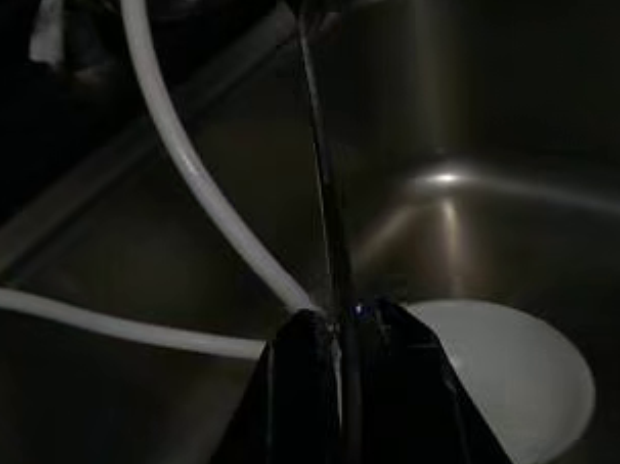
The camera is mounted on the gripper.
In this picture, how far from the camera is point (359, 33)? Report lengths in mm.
600 millimeters

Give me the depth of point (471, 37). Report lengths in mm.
617 millimeters

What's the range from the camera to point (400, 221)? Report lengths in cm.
65.8 centimeters

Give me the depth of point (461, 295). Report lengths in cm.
60.5 centimeters

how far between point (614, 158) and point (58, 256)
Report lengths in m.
0.400 meters

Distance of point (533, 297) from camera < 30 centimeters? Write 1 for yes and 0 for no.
0

